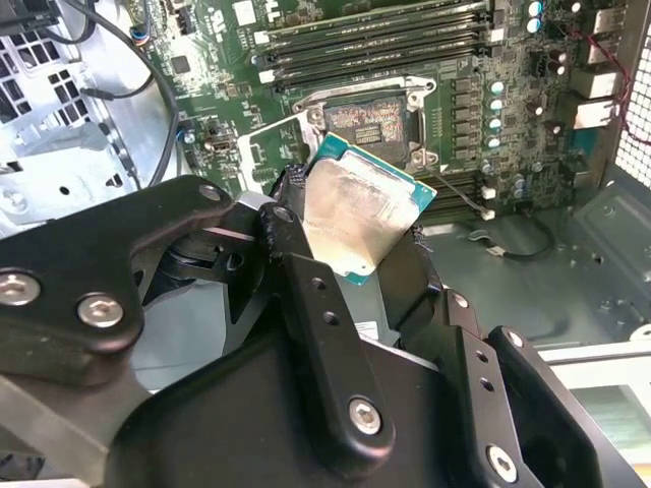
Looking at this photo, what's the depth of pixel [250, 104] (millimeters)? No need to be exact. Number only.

293

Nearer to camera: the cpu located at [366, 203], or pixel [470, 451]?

pixel [470, 451]

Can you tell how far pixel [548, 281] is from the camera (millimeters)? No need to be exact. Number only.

278

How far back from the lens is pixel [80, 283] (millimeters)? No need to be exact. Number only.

63

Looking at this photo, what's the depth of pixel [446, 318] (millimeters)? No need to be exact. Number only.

109

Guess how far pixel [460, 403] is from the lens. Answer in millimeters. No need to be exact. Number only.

77

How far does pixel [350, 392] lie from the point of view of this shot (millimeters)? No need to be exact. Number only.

64

